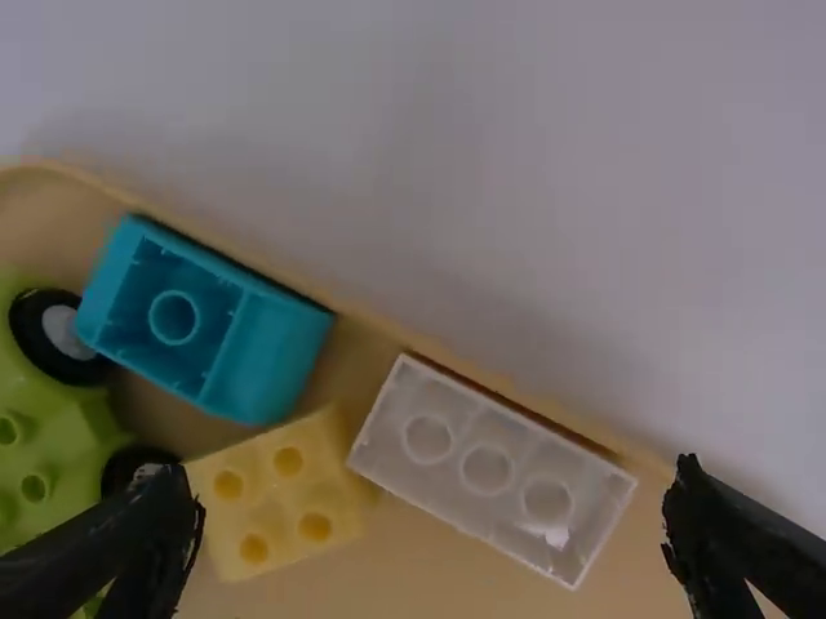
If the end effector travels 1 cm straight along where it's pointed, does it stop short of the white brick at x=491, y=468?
Yes
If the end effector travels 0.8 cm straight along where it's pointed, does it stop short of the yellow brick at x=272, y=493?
Yes
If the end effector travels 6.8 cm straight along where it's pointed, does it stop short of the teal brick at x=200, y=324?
No
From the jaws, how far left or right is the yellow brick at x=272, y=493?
3.7 cm left
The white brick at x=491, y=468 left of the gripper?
No
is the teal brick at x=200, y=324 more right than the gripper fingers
No
